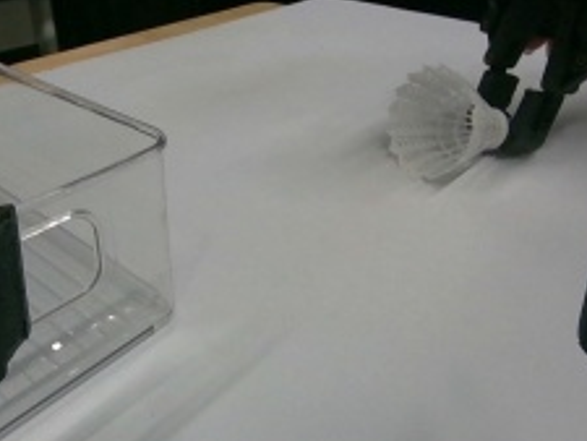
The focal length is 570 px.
Checking: how far is the spot at pixel (186, 202) from my camera right now?
Answer:
30.0 cm
how far away is the shuttlecock located at (436, 123) from the camera in this shot
Answer:
34.4 cm
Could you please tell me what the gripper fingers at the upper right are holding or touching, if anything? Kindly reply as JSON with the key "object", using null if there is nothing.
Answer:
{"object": "shuttlecock"}
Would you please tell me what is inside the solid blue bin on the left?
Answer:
The bin is clear, not blue.
is the spot at pixel (465, 400) nearer to camera compared to the spot at pixel (150, 71)
Answer yes or no.
Answer:
yes
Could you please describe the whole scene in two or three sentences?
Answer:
A white shuttlecock is near dark gripper fingers at the upper right, above a pale surface. A clear plastic bin with a cut-out handle stands on the left. The background beyond the table is dark.
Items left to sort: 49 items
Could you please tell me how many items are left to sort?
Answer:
49 items
Please compare the spot at pixel (340, 105) and the spot at pixel (6, 30) and say which is nearer to the camera.
Answer:
the spot at pixel (340, 105)
